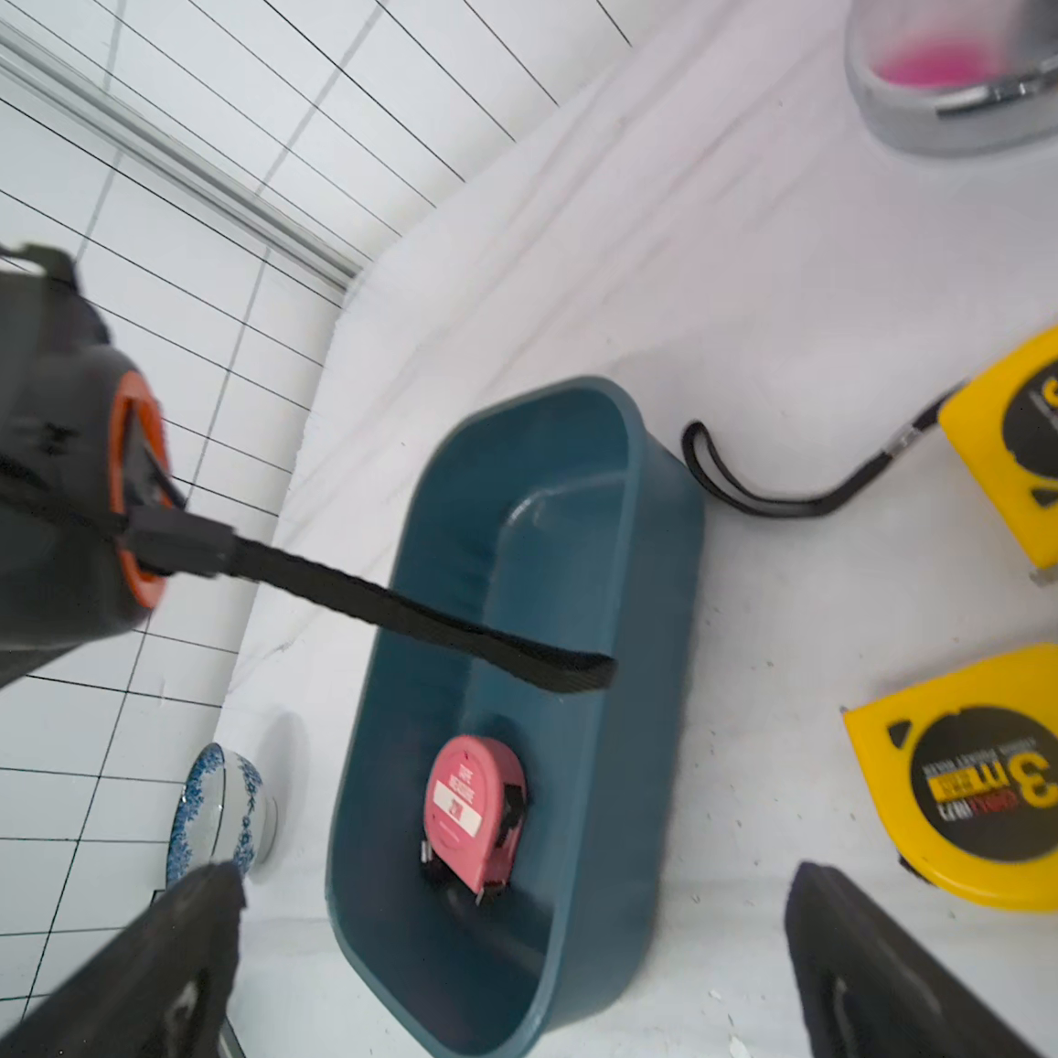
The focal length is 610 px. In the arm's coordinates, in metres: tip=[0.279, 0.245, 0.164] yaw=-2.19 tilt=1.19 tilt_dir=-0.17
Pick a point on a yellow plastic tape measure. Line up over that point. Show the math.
Yellow plastic tape measure: pixel (1009, 783)
Where the gripper would land: (886, 921)
Gap right in the picture ≈ 0.046 m
Gap up in the picture ≈ 0.027 m
Picture right, in the arm's axes = (cos(yaw), sin(yaw)) = (cos(-2.19), sin(-2.19)) = (-0.580, -0.814)
Picture up, in the arm's axes = (-sin(yaw), cos(yaw)) = (0.814, -0.580)
Move = gap right * picture right + gap up * picture up = 0.046 * (-0.580, -0.814) + 0.027 * (0.814, -0.580) = (-0.005, -0.053) m
Goal = tip + move = (0.279, 0.245) + (-0.005, -0.053) = (0.274, 0.192) m
Distance to move = sqrt((-0.005)^2 + (-0.053)^2) = 0.053 m
Lined up already (within 0.02 m)? 0.053 >= 0.02, so no
